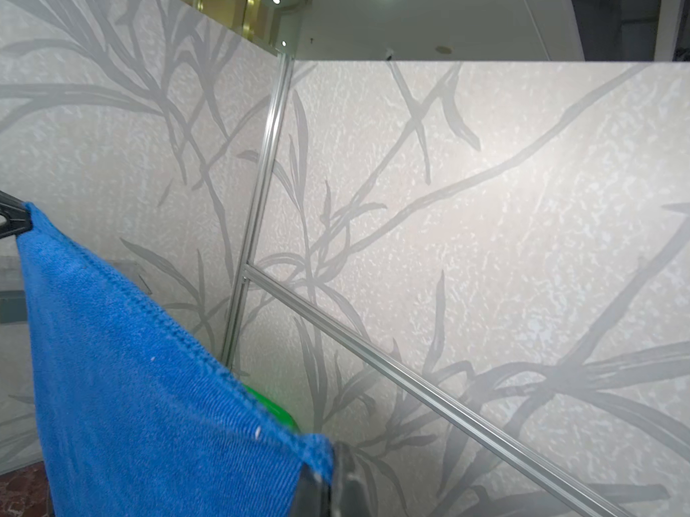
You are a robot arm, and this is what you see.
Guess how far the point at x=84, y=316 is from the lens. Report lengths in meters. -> 0.184 m
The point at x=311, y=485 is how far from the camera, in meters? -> 0.074 m
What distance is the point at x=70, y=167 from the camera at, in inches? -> 24.7 in
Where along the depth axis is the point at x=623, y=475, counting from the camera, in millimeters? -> 495 mm
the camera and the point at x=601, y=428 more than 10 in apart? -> yes
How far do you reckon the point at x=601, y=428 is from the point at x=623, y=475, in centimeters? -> 6.0 cm
